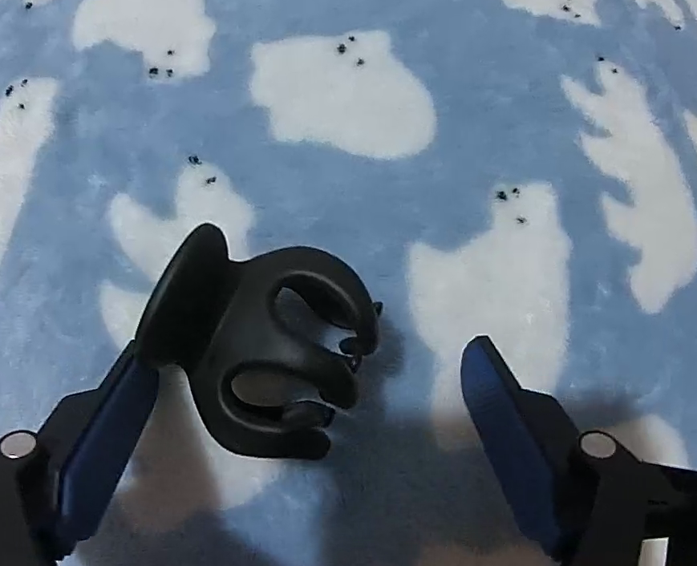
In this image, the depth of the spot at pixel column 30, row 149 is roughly 12.7 cm.
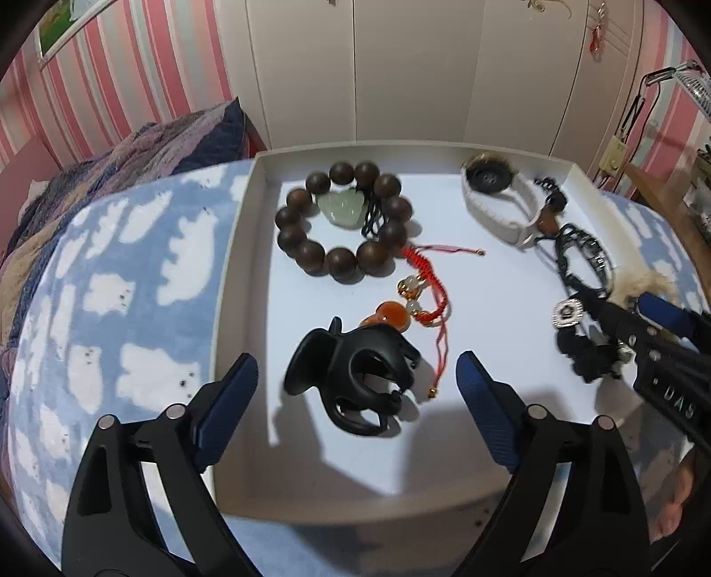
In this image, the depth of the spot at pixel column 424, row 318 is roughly 14.8 cm.
